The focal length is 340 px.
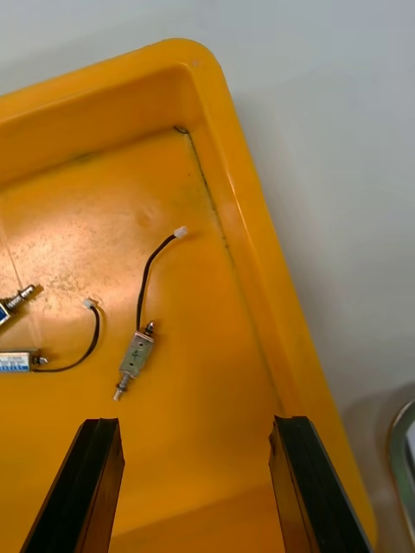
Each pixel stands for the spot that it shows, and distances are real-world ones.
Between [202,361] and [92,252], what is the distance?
0.368ft

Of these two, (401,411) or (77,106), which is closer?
(77,106)

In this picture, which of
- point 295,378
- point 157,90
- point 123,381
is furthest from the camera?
point 123,381

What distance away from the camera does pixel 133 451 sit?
243 mm

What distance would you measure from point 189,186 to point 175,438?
0.183 m

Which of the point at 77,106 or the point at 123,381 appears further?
the point at 123,381

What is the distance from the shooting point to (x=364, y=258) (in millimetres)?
250

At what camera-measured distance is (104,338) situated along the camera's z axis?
0.803ft

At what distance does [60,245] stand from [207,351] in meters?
0.131

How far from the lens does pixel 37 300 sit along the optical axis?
24.5 cm

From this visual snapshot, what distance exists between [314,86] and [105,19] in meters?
0.165

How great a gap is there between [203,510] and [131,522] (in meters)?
0.053

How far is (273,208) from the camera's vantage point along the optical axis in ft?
0.823

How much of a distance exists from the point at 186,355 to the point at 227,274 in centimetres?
6.6

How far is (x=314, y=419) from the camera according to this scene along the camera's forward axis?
0.591 feet

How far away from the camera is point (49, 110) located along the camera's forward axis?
7.33 inches

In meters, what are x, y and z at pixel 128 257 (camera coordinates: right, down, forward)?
(-0.051, -0.008, 0.246)

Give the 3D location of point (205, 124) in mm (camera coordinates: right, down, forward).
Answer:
(3, -82, 193)

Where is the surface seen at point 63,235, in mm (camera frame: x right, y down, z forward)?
(-99, -24, 246)

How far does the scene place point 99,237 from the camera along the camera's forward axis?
246 millimetres

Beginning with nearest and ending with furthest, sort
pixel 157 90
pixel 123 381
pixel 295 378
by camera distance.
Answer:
pixel 295 378 < pixel 157 90 < pixel 123 381

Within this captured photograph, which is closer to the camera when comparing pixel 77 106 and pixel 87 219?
pixel 77 106

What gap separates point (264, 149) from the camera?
0.252 m
